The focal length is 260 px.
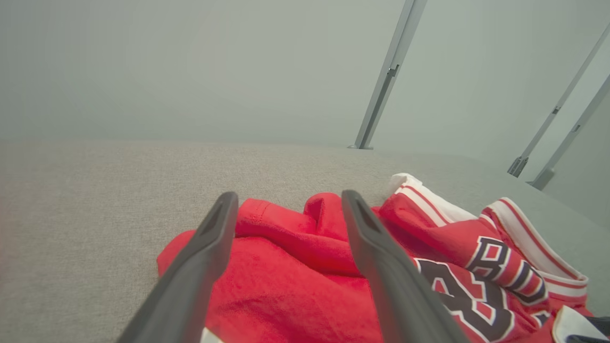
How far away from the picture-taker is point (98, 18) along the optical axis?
451 mm

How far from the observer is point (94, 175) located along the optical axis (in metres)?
0.25

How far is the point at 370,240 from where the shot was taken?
78 mm

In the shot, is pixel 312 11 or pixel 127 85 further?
pixel 312 11

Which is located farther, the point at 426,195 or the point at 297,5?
the point at 297,5

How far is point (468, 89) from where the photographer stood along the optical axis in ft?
3.03

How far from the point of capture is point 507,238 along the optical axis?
265 mm

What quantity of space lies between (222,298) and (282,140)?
632mm

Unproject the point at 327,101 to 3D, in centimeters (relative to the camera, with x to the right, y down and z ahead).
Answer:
(6.4, -19.8, 75.1)

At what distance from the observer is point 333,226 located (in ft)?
0.74

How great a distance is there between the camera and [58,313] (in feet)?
0.47

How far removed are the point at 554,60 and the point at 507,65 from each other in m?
0.27

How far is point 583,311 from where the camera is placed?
239 millimetres

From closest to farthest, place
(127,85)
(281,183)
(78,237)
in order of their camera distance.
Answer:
(78,237), (281,183), (127,85)

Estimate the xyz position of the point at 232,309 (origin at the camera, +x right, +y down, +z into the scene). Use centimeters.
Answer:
(-4.2, 8.0, 15.4)

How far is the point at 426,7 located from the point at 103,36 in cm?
77.1

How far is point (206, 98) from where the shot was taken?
613mm

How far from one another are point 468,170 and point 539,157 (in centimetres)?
118.9

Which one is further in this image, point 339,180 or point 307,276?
point 339,180

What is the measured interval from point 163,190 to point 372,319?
21.5cm

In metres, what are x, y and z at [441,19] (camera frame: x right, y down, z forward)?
(0.384, -0.427, 0.737)

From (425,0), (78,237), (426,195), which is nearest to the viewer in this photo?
(78,237)

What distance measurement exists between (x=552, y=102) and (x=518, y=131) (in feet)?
0.63
